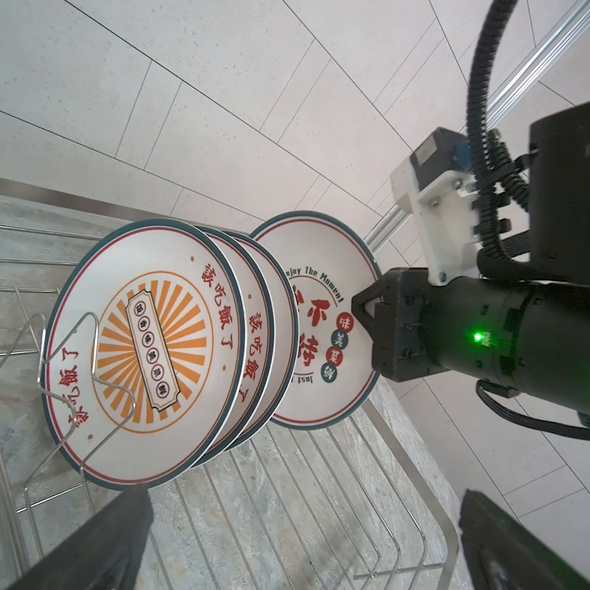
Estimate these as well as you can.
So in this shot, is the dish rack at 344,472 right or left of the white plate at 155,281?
Right
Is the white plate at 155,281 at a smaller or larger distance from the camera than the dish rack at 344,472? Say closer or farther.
Closer
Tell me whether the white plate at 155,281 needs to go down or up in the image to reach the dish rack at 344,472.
Down
